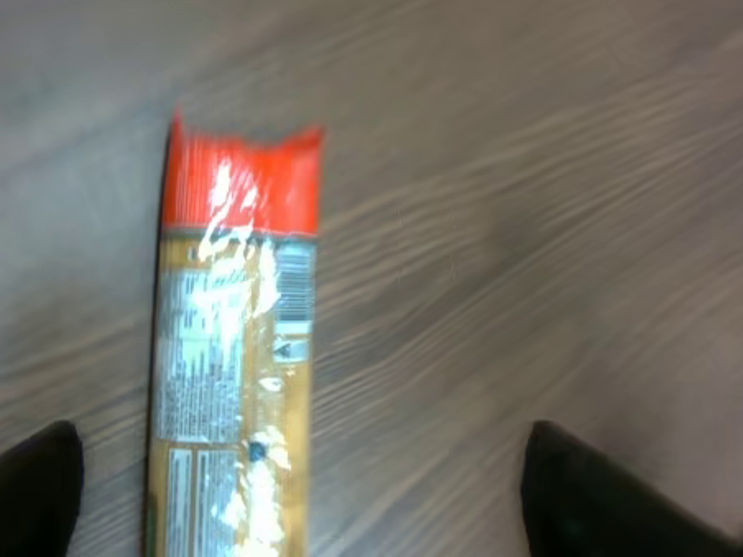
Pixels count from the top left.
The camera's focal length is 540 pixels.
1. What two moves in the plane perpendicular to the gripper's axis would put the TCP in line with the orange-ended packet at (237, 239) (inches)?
Left by 1.0 inches, down by 1.3 inches.
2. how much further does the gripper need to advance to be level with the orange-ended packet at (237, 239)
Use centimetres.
17.0 centimetres.
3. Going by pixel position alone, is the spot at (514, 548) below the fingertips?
Yes.
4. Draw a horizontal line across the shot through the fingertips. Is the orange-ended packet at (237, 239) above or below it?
Above.
